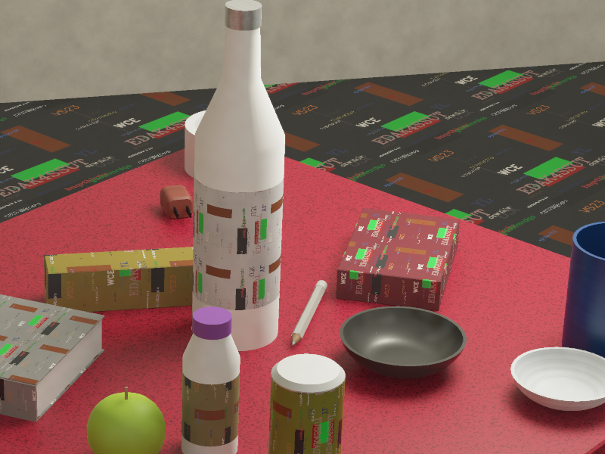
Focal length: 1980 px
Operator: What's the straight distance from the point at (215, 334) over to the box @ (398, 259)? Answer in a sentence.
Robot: My estimate is 0.35 m.
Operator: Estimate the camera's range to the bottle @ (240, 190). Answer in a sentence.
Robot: It's roughly 1.65 m from the lens.
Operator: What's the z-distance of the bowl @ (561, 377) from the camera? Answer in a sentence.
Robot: It's roughly 1.68 m from the lens.
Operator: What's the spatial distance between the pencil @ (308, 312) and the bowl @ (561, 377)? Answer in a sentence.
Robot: It comes to 0.24 m.
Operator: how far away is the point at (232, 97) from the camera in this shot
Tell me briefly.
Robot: Roughly 1.63 m from the viewpoint.
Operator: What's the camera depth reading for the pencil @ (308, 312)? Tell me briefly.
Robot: Roughly 1.76 m.
